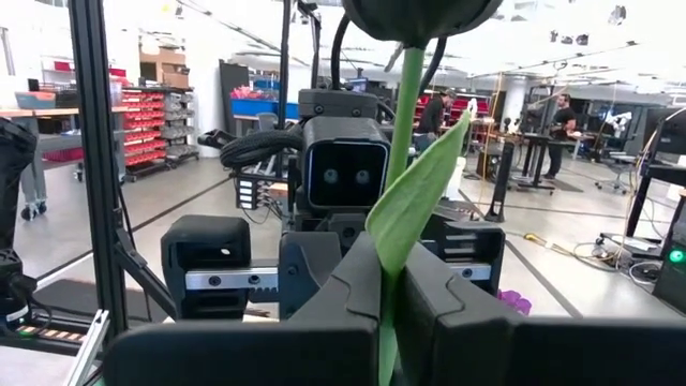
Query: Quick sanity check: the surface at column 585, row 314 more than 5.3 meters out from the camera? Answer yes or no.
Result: No.
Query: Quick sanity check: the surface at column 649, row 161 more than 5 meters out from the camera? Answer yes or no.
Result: No.
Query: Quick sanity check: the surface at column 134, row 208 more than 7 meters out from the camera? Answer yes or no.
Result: No.
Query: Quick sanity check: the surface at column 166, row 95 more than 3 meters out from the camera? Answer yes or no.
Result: Yes.
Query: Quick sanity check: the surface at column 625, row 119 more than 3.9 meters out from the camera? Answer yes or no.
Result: Yes.
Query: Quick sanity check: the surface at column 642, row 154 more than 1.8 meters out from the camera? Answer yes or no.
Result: Yes.
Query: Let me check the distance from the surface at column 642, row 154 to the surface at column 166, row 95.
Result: My estimate is 5.99 meters.
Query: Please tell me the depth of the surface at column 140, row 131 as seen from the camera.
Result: Somewhere near 4.90 meters.
